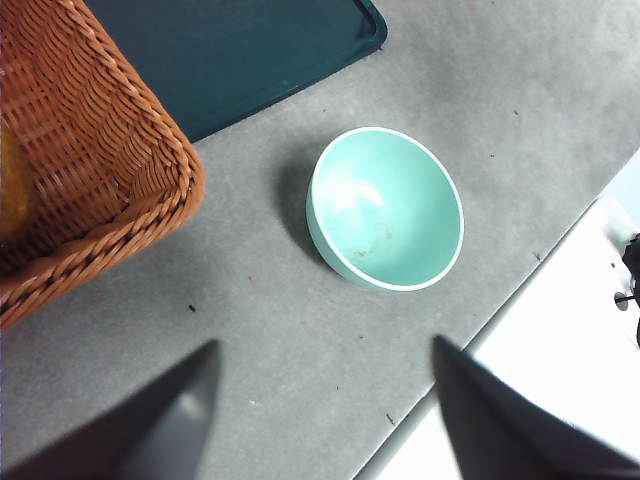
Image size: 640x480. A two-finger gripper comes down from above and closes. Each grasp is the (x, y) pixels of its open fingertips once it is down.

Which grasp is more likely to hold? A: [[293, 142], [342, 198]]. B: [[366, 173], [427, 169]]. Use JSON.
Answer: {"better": "A", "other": "slips"}

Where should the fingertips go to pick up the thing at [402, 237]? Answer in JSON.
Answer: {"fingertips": [[379, 234], [463, 244]]}

